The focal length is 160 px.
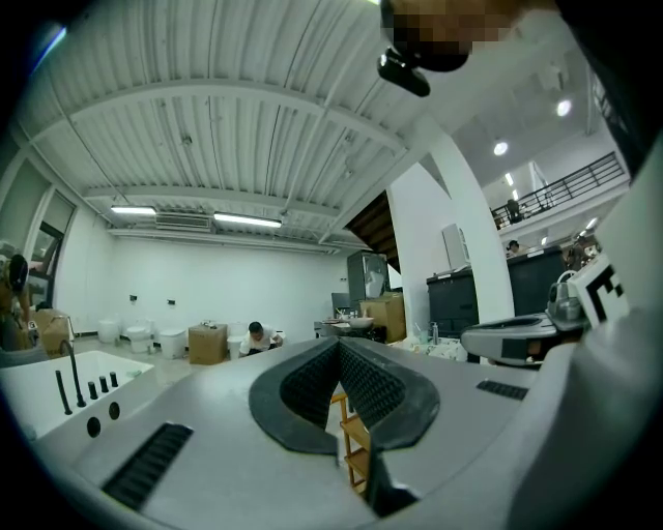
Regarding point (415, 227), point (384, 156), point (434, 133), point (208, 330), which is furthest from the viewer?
point (208, 330)

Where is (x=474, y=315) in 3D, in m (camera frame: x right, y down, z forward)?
(1.180, 0.446, 1.021)

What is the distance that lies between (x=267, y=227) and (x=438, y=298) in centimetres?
346.9

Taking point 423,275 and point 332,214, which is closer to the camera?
point 423,275

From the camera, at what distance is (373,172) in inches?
74.82

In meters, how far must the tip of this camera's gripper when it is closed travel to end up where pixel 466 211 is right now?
1.291

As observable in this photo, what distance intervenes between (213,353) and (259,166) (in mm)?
3150

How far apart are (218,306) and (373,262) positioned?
10.840 ft

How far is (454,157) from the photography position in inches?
37.16

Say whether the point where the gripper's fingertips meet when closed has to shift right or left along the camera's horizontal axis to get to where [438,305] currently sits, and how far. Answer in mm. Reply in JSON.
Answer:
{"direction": "right", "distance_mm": 1010}

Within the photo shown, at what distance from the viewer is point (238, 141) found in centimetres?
137.8

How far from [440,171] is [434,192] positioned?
197.8cm

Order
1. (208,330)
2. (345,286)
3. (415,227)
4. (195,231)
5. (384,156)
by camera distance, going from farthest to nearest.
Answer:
(345,286) > (195,231) > (208,330) > (415,227) > (384,156)

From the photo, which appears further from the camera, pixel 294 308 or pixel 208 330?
pixel 294 308

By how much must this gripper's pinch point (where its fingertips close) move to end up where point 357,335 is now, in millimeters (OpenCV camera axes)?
(214, 660, 1314)

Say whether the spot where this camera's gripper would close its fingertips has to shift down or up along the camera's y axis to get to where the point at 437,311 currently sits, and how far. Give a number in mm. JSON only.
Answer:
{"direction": "down", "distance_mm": 426}

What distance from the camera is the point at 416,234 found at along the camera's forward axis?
189.3 cm

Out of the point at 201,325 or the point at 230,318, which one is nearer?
the point at 201,325

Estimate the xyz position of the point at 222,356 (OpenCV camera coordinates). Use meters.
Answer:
(-2.106, 1.763, 2.285)

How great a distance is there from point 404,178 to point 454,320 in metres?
2.117

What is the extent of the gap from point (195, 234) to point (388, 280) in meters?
3.950

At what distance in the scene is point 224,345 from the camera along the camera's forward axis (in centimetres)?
250.1

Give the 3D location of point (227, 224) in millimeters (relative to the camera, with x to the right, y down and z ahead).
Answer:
(-2439, -875, 3088)

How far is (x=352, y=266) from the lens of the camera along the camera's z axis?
278.3 cm

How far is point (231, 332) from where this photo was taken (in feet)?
9.230

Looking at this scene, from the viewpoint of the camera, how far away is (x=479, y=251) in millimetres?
818

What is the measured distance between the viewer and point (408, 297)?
1586mm
